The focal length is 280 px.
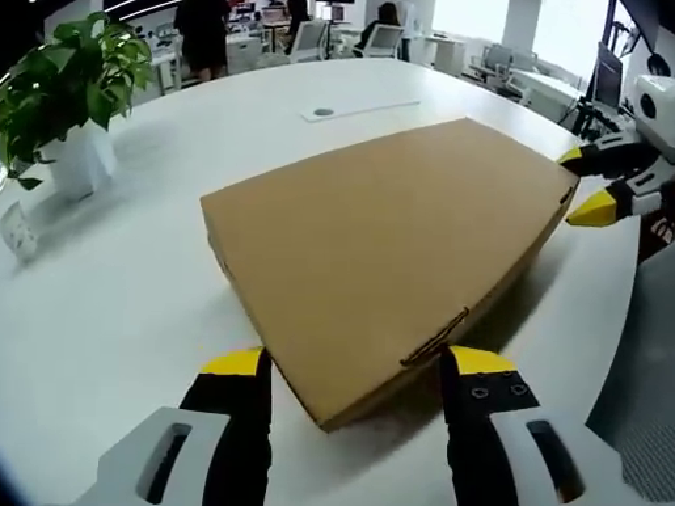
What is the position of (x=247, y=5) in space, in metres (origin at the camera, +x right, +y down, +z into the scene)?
(-2.231, -5.466, 4.154)

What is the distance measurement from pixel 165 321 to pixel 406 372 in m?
0.208

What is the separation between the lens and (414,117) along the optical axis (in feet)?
1.645

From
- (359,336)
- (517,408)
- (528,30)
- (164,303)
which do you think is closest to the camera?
(517,408)

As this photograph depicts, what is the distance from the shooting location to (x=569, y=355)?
0.577 ft

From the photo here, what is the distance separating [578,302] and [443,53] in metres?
5.235

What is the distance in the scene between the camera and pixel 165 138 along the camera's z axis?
1.504ft

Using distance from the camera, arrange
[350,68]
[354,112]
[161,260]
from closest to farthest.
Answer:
[161,260] < [354,112] < [350,68]

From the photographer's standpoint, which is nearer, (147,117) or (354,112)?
(354,112)

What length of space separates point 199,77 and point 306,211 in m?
2.865

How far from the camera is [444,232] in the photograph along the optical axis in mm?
145

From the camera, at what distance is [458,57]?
143.83 inches

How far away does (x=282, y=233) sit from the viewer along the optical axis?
14.4 cm

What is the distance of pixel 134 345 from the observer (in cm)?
18.9

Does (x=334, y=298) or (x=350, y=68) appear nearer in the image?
(x=334, y=298)

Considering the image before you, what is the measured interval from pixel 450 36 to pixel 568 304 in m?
5.947

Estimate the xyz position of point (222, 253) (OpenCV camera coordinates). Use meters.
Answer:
(-0.062, 0.001, 0.140)

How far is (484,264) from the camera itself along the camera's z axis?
131 millimetres

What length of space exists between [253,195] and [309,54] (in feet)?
9.032

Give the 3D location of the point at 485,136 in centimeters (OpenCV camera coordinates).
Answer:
(14.3, -11.1, 22.5)

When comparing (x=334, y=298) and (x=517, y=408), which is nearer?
(x=517, y=408)

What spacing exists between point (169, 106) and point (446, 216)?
818 millimetres

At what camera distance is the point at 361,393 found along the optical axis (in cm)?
9.3
